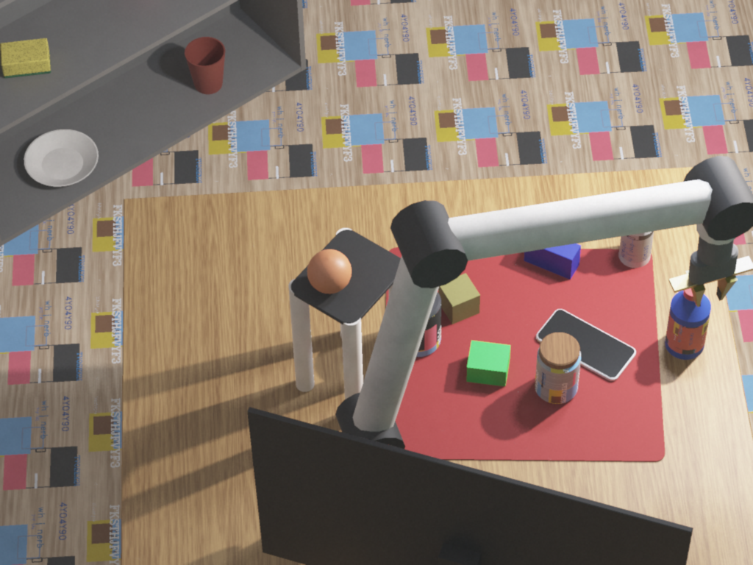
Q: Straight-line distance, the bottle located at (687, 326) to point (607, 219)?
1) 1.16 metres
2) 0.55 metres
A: 2)
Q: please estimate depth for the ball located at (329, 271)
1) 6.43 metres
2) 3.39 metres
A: 2)
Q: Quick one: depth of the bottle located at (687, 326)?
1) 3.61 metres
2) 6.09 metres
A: 1)
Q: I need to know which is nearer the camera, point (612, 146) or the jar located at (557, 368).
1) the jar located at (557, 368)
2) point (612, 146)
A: 1)
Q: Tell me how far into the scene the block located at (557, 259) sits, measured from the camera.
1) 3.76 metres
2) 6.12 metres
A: 1)
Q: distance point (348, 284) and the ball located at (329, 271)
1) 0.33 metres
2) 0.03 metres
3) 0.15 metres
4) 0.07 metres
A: 4)
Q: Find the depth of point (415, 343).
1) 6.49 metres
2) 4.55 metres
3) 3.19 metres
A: 3)
